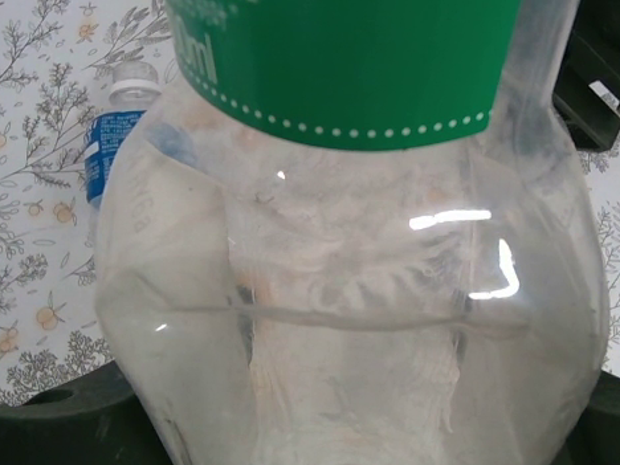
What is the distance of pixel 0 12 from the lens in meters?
0.38

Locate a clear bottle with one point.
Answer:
(354, 313)

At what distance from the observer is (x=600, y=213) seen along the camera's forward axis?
34.7cm

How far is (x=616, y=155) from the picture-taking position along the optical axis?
1.161 feet

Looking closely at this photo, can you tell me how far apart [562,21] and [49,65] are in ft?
1.08

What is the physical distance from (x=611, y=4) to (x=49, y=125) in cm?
34.7

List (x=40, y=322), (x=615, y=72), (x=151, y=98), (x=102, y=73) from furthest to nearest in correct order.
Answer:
(x=102, y=73) → (x=40, y=322) → (x=151, y=98) → (x=615, y=72)

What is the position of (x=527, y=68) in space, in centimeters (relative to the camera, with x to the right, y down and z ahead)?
(11.5, -8.7, 26.5)

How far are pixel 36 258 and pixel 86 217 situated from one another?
4.1cm

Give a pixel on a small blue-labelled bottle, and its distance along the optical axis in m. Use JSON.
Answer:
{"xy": [109, 151], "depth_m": 0.299}

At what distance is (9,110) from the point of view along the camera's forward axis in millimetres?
369

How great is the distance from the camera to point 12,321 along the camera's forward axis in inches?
13.67

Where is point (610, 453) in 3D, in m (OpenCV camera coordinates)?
(0.036, 0.027, 0.059)

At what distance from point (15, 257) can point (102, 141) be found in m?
0.12

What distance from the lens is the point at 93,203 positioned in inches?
12.25

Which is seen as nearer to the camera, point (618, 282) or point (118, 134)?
point (118, 134)

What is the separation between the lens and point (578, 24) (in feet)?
0.79

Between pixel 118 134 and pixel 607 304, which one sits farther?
pixel 607 304

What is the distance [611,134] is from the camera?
26.7 cm
